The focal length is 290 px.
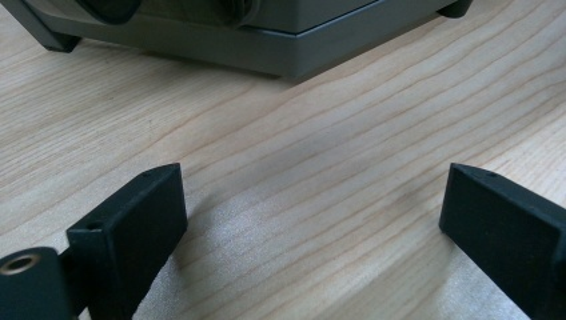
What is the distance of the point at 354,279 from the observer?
80 millimetres

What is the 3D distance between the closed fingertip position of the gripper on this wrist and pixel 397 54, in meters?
0.065

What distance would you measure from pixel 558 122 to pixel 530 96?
13mm

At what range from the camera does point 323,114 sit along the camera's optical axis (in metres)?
0.107

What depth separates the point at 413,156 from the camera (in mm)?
99

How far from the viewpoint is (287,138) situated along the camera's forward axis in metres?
0.102

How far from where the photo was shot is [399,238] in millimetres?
86

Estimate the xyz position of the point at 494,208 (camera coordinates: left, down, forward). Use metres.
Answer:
(-0.046, 0.011, 0.062)

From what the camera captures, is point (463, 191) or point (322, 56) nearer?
point (463, 191)

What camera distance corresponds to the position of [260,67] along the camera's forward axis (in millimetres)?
103

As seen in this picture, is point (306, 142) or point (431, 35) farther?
point (431, 35)

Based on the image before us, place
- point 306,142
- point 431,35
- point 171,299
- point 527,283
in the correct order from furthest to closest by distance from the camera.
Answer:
point 431,35 → point 306,142 → point 171,299 → point 527,283

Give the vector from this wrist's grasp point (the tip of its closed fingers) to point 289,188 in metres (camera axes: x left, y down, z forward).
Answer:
(0.008, 0.003, -0.019)

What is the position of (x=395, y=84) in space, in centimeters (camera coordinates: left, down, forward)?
(-4.5, -3.0, 11.4)

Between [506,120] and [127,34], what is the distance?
0.144m

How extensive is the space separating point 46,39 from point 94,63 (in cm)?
1.9

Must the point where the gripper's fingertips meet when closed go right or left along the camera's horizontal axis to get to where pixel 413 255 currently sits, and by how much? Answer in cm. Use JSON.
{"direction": "right", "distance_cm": 2.7}

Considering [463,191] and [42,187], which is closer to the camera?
[463,191]

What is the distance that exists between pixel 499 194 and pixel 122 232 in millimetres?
77

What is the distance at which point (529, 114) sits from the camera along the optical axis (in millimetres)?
108

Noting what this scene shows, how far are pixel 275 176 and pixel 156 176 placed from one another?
0.125 feet

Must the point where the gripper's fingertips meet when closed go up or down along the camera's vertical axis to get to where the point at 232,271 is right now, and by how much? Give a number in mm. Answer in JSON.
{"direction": "down", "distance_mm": 25}

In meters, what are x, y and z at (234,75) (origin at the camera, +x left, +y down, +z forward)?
(0.019, -0.034, 0.116)

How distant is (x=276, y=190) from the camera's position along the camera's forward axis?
93 mm

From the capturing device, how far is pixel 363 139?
0.335 ft

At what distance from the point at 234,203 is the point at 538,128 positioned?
0.113 metres

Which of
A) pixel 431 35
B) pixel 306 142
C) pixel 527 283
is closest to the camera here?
pixel 527 283
